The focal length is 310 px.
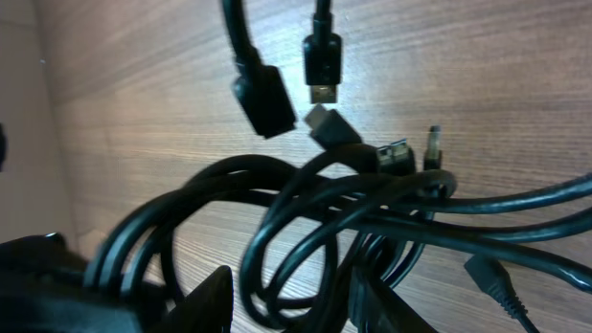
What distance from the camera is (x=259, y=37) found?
31.3 cm

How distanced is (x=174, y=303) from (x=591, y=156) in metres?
0.233

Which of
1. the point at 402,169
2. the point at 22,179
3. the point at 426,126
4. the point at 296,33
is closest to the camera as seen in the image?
the point at 402,169

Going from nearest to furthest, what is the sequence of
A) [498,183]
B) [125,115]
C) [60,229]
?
[498,183] → [125,115] → [60,229]

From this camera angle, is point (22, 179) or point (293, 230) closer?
point (293, 230)

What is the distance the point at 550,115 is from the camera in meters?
0.188

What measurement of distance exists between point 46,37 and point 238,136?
1.969 feet

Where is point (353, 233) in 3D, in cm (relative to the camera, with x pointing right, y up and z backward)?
(5.3, -6.1, -28.3)

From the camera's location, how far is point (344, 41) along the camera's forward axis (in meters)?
0.260

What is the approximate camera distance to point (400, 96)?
0.787 feet

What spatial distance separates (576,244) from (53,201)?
0.897m

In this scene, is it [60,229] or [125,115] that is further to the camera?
[60,229]

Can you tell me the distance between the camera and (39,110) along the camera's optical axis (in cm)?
68.0

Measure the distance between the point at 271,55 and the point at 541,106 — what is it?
22.3 cm

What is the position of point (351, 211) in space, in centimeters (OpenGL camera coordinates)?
(1.7, -1.4, -9.8)

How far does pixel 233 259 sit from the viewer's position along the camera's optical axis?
39.8 centimetres

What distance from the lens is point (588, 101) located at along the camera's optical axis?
17.8 centimetres

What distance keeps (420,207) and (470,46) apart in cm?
15.7

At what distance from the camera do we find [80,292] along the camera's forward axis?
0.092 m

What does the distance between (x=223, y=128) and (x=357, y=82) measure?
17.6cm

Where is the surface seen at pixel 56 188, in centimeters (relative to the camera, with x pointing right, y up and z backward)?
(-55.3, -5.2, -71.1)

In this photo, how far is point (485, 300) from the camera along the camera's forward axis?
22.7 centimetres

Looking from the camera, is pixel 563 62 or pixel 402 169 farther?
pixel 563 62
